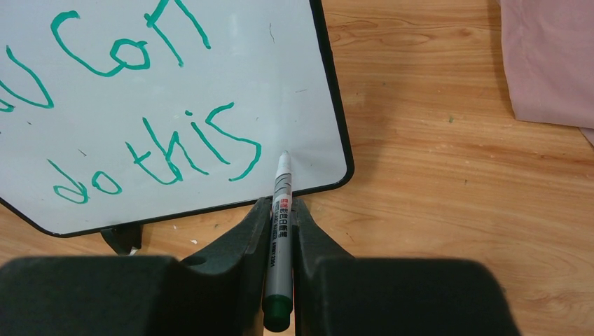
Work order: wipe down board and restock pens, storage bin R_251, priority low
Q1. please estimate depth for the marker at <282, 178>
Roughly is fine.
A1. Maybe 17 centimetres.

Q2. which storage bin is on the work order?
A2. The work order lists storage bin R_251.

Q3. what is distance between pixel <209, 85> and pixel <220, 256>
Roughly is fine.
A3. Looks like 13 centimetres.

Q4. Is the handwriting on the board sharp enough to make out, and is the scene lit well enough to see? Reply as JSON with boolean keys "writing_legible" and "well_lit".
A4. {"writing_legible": true, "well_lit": true}

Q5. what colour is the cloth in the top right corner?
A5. The cloth is pink.

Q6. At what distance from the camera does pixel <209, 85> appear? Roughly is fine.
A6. Around 18 centimetres.

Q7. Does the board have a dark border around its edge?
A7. Yes, the board has a black border.

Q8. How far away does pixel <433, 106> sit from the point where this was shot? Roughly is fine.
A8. 26 centimetres from the camera.

